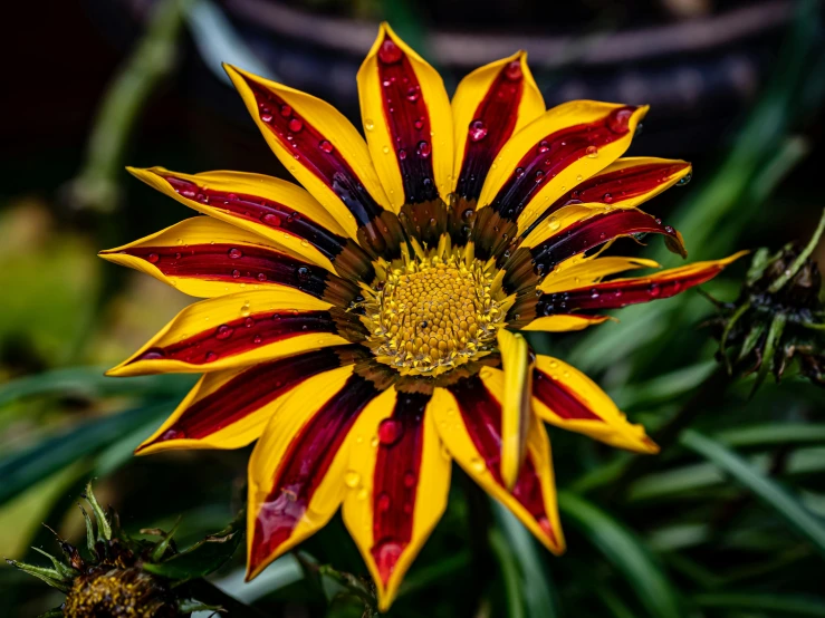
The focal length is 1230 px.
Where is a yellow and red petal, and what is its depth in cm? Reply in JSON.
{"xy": [241, 332], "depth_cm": 15.2}
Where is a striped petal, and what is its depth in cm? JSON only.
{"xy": [226, 261], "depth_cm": 15.9}
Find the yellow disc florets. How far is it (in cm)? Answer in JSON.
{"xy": [434, 311], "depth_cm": 17.4}
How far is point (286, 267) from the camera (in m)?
0.165
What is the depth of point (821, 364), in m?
0.160
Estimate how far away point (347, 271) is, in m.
0.173
